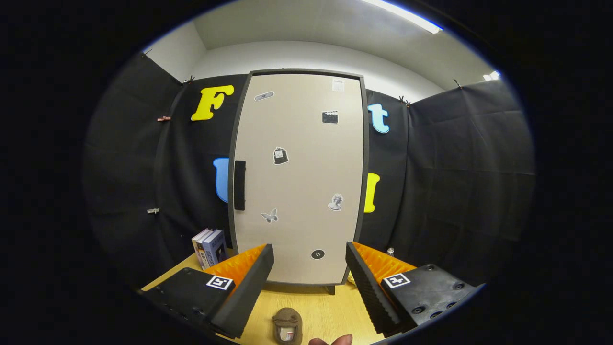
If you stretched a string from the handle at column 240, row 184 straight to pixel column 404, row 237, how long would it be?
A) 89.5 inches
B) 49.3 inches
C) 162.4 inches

B)

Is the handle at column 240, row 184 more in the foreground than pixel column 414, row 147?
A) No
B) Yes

B)

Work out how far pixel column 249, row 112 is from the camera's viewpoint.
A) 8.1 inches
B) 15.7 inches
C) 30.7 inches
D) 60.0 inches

B)

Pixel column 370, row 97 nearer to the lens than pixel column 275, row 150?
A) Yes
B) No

B)

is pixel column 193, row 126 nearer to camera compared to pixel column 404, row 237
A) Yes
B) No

A)

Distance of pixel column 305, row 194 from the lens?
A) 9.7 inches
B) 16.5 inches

B)

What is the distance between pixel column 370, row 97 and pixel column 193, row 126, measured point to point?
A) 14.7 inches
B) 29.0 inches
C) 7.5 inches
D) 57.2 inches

D)

